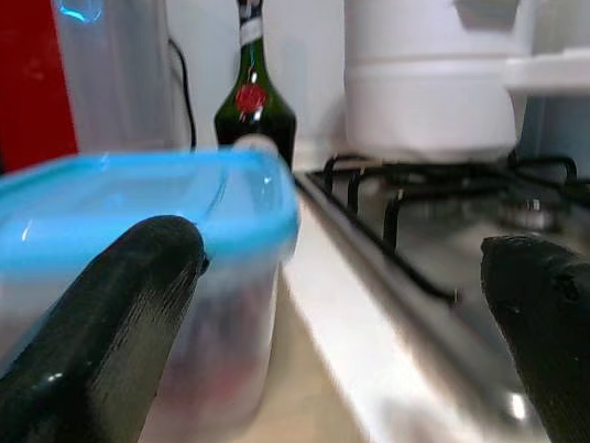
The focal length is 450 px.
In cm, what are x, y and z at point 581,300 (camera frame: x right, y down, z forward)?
(4.4, 1.2, 6.7)

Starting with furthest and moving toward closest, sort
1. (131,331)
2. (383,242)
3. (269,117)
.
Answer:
(269,117) → (383,242) → (131,331)

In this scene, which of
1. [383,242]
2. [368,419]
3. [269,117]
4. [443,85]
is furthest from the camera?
[269,117]

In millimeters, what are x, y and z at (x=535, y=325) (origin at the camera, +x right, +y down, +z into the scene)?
(44, 19, 80)

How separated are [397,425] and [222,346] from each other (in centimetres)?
6.7

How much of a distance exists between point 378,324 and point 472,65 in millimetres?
273

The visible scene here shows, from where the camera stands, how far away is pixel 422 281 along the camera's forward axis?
9.29 inches

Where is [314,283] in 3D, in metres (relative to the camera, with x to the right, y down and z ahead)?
(0.012, 0.038, 0.272)

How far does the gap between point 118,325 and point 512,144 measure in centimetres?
43.4

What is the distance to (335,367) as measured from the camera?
18.9cm

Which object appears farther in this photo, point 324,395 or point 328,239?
point 328,239

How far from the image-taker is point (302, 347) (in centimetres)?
19.9

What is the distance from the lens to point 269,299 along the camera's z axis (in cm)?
14.7

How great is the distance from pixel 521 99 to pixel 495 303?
36.9 cm

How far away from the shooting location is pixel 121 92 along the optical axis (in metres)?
0.400

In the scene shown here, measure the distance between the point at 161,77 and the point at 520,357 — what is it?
1.420 ft

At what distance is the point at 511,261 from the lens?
8.8 centimetres

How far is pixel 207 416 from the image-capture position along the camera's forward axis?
0.149 meters

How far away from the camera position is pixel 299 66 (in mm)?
592

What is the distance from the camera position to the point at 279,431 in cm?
15.0

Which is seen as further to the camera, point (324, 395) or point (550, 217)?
point (550, 217)

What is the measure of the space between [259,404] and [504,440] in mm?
84

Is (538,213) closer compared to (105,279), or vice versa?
(105,279)
